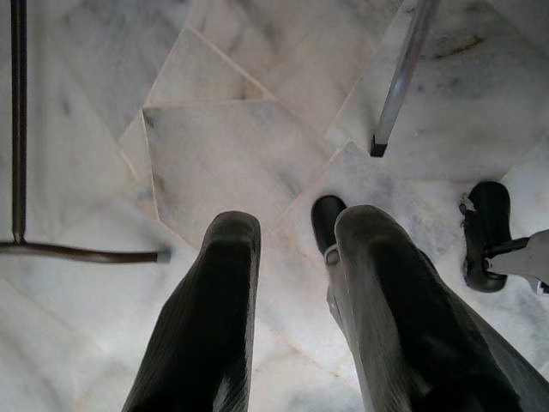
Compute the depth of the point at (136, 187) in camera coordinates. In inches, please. 25.5 inches.
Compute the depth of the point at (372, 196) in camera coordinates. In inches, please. 24.4 inches.
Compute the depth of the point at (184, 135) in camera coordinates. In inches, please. 24.9 inches.
